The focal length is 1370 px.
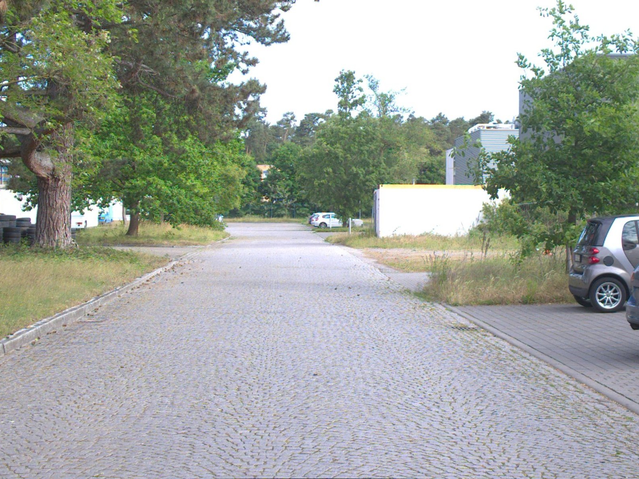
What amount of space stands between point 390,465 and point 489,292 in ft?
54.4

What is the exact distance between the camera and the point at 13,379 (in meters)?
12.9

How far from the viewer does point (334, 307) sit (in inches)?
878

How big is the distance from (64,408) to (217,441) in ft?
7.26

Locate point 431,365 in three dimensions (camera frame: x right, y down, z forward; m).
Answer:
(1.14, 1.28, 14.01)

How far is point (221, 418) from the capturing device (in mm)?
10043

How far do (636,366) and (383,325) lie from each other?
5.11m

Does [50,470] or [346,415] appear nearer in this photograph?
[50,470]

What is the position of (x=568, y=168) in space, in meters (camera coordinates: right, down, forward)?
(4.78, -1.35, 26.23)

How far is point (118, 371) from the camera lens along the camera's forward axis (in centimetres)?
1322

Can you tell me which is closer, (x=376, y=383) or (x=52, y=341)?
(x=376, y=383)

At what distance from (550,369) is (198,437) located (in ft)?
20.8

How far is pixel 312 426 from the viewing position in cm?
964

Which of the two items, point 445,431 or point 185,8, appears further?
point 185,8

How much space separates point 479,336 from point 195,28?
498 inches

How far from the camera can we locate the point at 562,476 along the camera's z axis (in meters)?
8.22

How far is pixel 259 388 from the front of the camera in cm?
1174

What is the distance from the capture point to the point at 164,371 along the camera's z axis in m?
13.1

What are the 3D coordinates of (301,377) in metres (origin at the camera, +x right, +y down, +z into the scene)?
(-0.17, 1.26, 12.61)

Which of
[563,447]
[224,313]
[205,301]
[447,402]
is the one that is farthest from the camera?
[205,301]

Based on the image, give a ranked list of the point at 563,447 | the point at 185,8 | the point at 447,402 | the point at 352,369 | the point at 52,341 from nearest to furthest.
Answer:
the point at 563,447
the point at 447,402
the point at 352,369
the point at 52,341
the point at 185,8

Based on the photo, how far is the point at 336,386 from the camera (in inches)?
468

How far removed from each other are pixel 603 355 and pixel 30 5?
24.6ft
